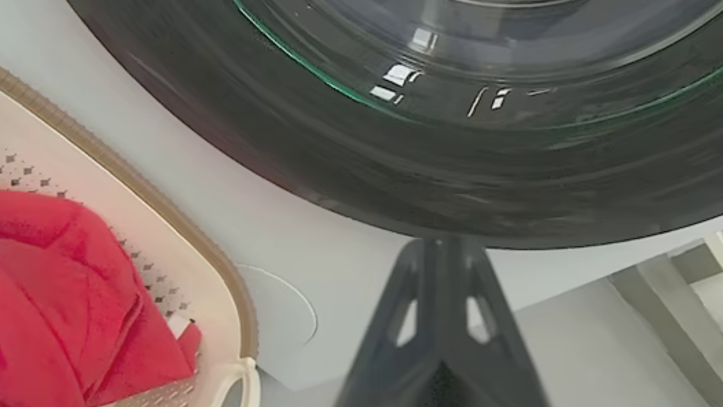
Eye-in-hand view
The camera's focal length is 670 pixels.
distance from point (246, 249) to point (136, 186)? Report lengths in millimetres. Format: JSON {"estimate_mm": 94}
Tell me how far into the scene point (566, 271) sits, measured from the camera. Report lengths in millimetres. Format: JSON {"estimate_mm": 452}
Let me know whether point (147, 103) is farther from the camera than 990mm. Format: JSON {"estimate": false}
